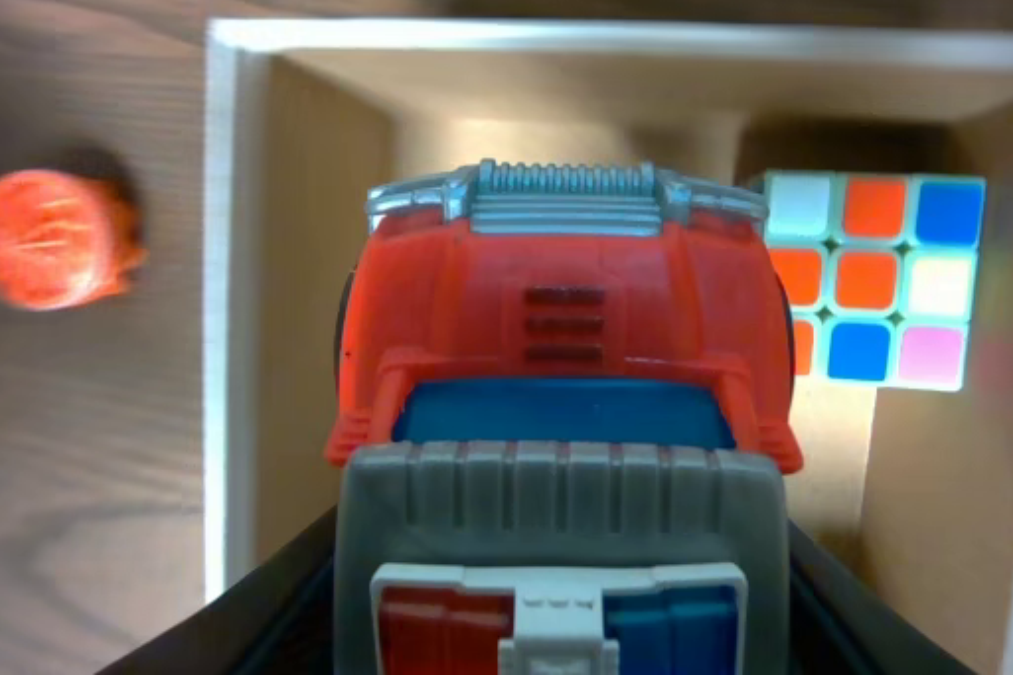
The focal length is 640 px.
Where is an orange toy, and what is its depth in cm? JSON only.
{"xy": [54, 249], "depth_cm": 23.3}
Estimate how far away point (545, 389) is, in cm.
7.7
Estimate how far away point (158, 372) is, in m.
0.262
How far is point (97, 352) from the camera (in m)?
0.264
